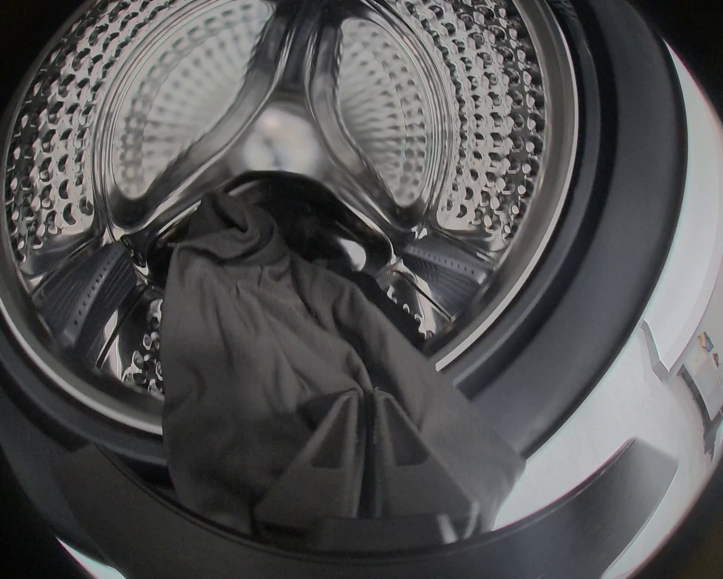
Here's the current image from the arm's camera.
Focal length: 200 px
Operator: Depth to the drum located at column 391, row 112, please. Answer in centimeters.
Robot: approx. 21.1 cm
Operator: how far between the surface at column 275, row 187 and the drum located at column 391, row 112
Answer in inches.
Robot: approx. 7.5 in
